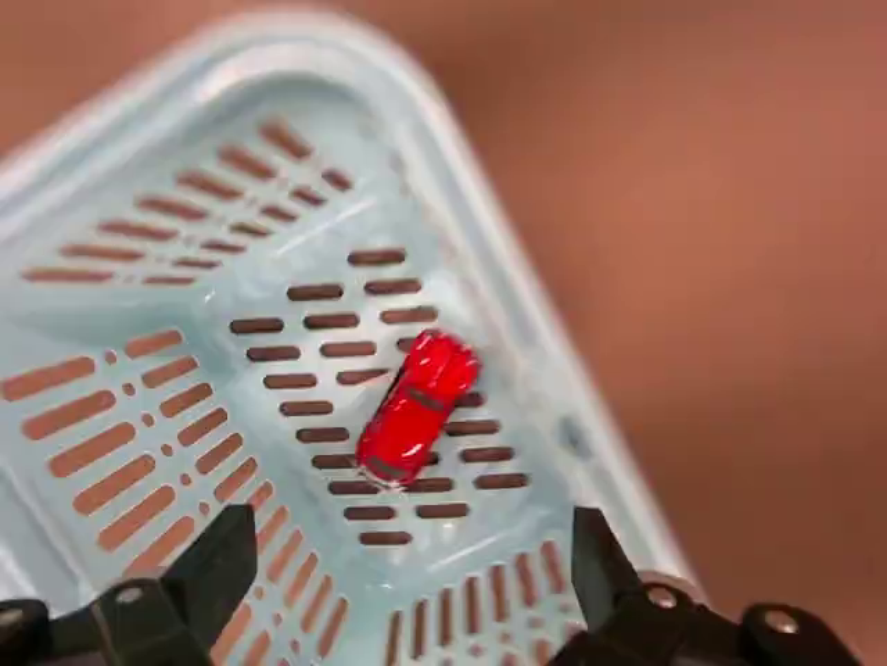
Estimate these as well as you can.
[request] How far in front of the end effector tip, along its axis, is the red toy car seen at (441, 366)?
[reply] Close to 17.0 cm.
